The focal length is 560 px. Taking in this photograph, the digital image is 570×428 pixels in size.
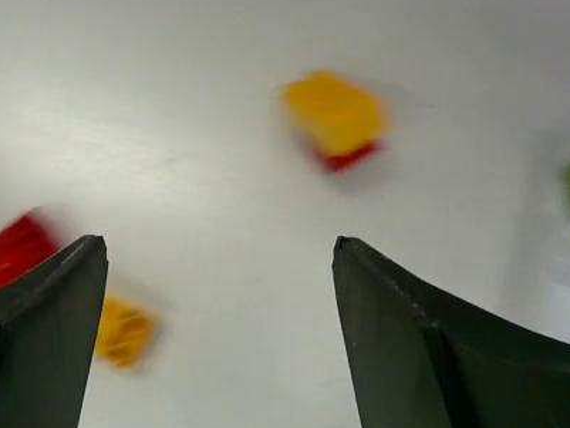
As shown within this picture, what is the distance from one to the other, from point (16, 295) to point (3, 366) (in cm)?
1.9

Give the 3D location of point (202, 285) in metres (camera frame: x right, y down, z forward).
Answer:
(-0.047, 0.040, 0.316)

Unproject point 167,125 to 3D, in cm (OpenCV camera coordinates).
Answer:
(-7.1, -5.3, 32.8)

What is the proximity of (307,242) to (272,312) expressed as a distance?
44 millimetres

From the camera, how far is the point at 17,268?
0.289 meters

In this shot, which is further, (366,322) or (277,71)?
(277,71)

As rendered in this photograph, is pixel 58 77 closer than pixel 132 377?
No

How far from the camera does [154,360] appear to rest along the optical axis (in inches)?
12.10

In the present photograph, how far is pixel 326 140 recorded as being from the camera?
290 millimetres

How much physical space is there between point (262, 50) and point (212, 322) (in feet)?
0.540

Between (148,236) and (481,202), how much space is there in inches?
7.56

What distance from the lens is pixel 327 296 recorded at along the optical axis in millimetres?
321

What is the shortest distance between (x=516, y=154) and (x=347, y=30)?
0.407 feet

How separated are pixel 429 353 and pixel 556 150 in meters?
0.301

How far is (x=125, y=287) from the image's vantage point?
312 millimetres

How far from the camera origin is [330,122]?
0.917 feet

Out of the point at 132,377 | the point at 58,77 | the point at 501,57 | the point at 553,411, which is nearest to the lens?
the point at 553,411

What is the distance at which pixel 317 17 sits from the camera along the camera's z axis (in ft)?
1.137

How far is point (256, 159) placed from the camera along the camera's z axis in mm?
329

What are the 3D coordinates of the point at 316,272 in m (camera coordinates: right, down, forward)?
(0.017, 0.032, 0.322)

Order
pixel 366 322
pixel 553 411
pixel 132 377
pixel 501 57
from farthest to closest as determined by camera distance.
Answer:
pixel 501 57
pixel 132 377
pixel 366 322
pixel 553 411

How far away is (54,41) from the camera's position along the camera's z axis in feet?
1.083

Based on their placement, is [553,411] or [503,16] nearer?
[553,411]
